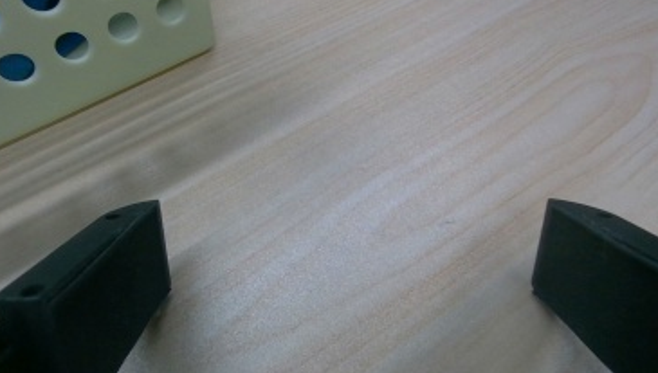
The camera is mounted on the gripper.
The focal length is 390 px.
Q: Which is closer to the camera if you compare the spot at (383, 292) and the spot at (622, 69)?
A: The spot at (383, 292).
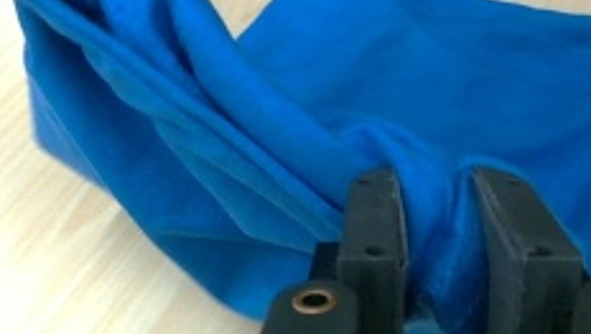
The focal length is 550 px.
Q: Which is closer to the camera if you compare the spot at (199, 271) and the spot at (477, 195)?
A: The spot at (477, 195).
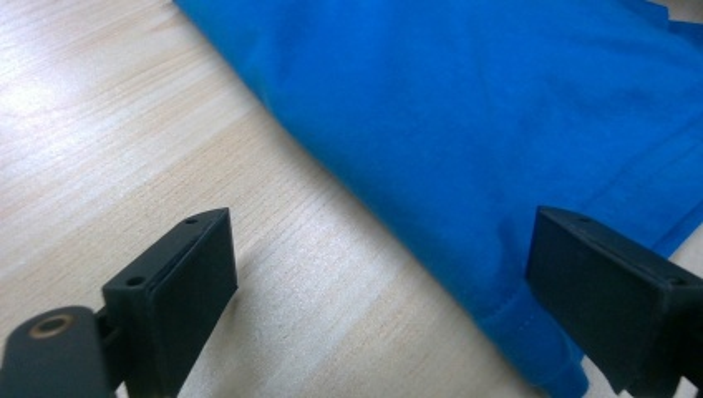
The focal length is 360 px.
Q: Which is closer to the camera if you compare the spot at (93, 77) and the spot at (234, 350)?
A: The spot at (234, 350).
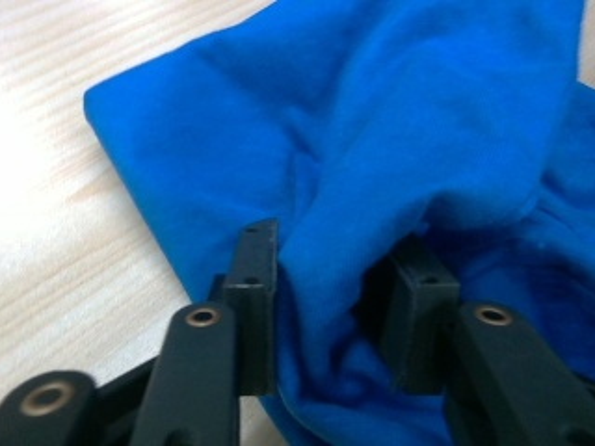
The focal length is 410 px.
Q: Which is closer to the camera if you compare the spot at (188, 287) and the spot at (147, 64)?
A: The spot at (188, 287).
